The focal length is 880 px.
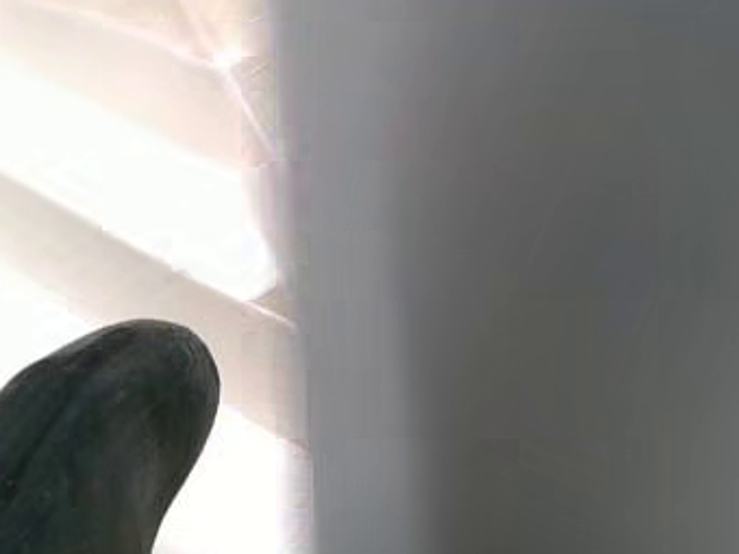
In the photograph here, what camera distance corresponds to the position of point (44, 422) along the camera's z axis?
6.9cm

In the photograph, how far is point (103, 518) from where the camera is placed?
0.069m

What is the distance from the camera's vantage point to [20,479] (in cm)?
6.4

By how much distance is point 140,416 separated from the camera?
7.8 cm

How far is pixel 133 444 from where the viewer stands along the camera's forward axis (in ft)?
0.247

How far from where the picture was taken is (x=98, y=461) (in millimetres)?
70
